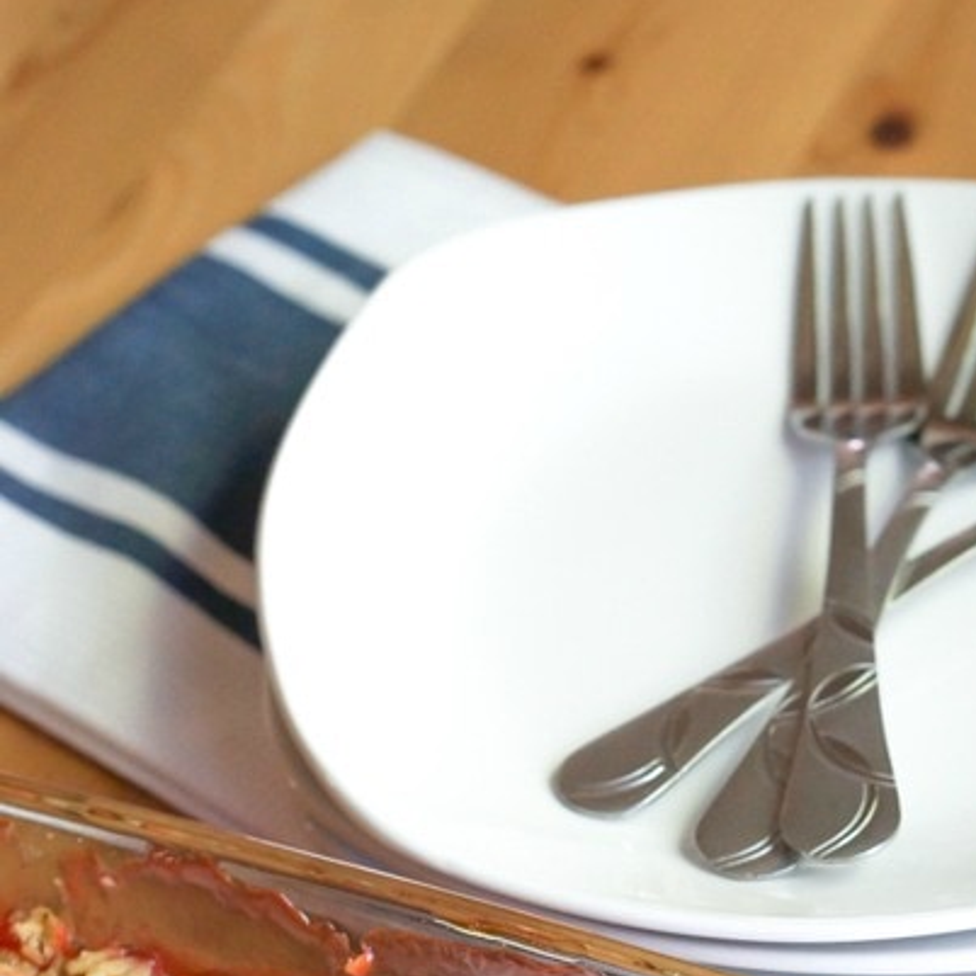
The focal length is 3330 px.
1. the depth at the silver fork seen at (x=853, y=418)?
I'd estimate 27.9 in.
